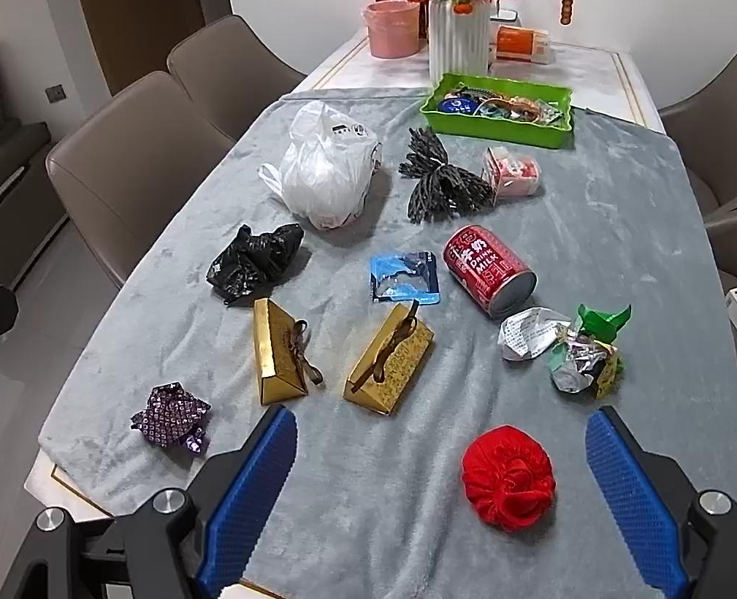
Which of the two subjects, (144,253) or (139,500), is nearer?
(139,500)

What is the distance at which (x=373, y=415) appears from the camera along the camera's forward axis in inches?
16.27

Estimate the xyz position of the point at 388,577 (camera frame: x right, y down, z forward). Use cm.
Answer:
(0.8, 22.4, 31.4)

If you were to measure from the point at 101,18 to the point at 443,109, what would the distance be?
207.8 cm

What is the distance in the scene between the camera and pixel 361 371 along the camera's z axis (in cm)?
39.9

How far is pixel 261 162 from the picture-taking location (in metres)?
0.720

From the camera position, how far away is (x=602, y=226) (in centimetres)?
52.7

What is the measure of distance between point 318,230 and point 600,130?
512mm

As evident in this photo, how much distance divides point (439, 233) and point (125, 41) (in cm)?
231.3

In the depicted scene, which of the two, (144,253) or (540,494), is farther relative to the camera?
(144,253)

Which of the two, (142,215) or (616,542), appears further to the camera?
(142,215)

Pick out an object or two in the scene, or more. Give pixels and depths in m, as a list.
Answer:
- red fabric rosette (509, 478): 0.297 m
- red drink can (489, 268): 0.435 m

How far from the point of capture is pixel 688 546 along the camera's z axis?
59 millimetres

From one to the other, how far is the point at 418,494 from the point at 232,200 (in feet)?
1.654

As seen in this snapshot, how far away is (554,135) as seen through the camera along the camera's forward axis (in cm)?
62.7

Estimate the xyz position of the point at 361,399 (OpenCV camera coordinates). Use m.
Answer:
(-0.008, 0.092, 0.409)

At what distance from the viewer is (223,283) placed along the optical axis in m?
0.517

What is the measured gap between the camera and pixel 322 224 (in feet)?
1.871
